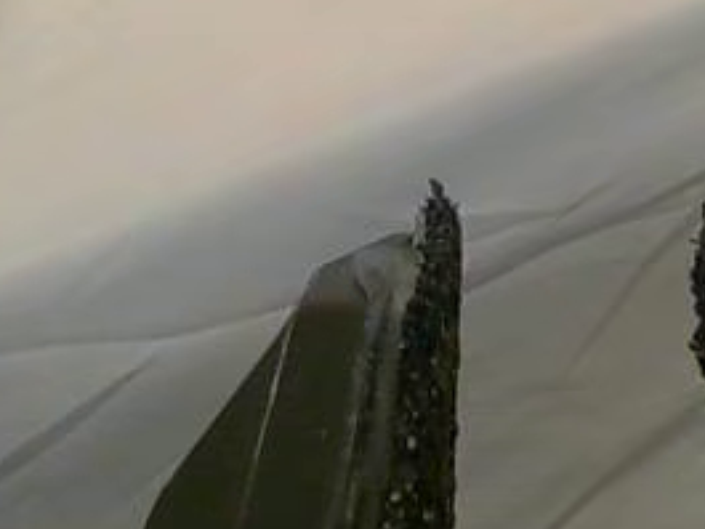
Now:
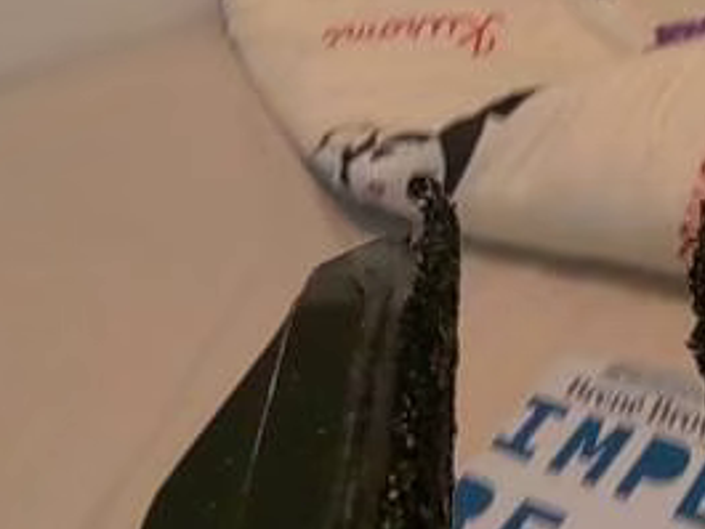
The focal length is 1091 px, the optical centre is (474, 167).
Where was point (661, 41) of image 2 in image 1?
out of view
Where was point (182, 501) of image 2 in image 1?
on the gripper
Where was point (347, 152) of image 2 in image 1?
out of view
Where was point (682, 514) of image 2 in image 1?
out of view
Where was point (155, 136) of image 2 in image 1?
out of view
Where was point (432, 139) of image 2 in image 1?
out of view
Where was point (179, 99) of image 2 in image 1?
out of view
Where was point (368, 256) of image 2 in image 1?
on the gripper
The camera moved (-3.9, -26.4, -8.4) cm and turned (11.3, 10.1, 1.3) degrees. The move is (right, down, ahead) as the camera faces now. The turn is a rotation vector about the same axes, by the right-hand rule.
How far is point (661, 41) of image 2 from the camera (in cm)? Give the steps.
In image 1: out of view, so can't triangulate
Estimated depth ~ 80.6 cm
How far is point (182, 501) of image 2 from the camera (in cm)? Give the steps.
In image 1: it moves with the camera, so can't triangulate
Estimated depth ~ 6.7 cm
